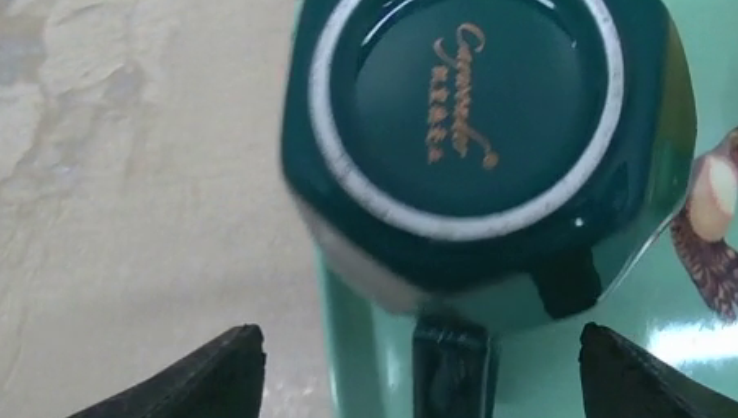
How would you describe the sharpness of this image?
Soft and slightly blurry
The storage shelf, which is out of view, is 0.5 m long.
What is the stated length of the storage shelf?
0.5 m
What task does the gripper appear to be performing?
Handling an upside-down mug
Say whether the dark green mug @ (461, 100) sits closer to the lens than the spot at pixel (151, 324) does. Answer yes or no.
yes
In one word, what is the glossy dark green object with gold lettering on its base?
Mug
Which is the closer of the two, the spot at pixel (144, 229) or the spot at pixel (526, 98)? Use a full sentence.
Of the spot at pixel (144, 229) and the spot at pixel (526, 98), nearest the camera position is the spot at pixel (526, 98).
